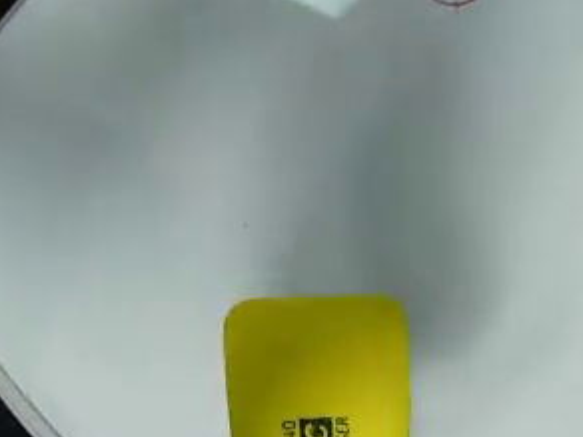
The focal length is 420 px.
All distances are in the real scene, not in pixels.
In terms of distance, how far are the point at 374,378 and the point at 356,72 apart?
159mm

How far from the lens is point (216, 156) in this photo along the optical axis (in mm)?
206

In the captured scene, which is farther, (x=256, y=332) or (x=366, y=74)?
(x=366, y=74)

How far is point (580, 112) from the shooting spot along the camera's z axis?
0.183m

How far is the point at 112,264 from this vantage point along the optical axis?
0.666 ft

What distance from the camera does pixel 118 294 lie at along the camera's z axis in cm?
19.9

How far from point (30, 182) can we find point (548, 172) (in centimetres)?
28.9

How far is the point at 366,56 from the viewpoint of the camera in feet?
0.677

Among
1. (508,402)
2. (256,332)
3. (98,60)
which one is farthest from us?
(98,60)

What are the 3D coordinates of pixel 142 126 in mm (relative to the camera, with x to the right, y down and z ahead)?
(-81, -52, 218)

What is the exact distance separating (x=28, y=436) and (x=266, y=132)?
22.2 cm

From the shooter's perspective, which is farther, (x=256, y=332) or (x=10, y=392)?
(x=10, y=392)

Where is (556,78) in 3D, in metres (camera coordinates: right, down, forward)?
(0.141, -0.082, 0.189)

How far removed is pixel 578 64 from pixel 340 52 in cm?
13.7

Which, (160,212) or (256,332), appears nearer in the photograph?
(256,332)

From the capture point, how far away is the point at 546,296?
0.166 m

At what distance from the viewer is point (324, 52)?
0.210 meters

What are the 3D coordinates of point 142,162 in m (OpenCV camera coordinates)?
(-0.078, -0.031, 0.213)

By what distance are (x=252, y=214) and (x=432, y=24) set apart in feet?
0.465

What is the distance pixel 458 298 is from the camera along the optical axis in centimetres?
17.3

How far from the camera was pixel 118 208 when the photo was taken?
0.209 metres

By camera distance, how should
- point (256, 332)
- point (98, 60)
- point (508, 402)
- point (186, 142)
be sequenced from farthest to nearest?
point (98, 60) > point (186, 142) > point (508, 402) > point (256, 332)

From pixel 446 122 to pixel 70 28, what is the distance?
0.255 meters
